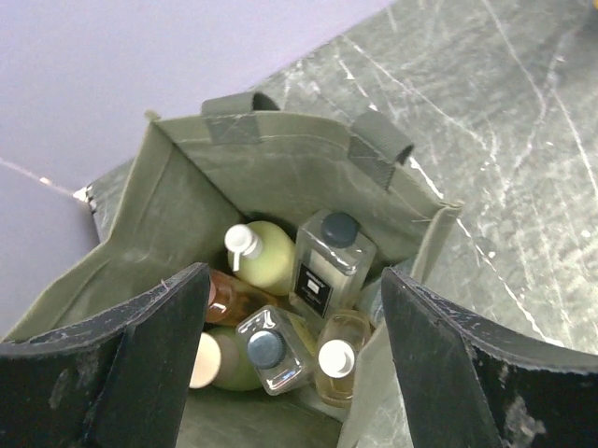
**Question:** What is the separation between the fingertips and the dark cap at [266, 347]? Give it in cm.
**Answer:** The gap is 19.4cm.

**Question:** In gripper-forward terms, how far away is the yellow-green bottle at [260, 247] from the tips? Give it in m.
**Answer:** Roughly 0.157m.

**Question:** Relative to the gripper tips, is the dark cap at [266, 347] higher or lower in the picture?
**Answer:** The dark cap at [266, 347] is lower in the picture.

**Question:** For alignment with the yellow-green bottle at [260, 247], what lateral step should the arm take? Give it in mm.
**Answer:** Close to 44mm left.

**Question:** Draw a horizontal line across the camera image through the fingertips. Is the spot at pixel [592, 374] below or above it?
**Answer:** In the camera image, the spot at pixel [592, 374] is below the fingertips.

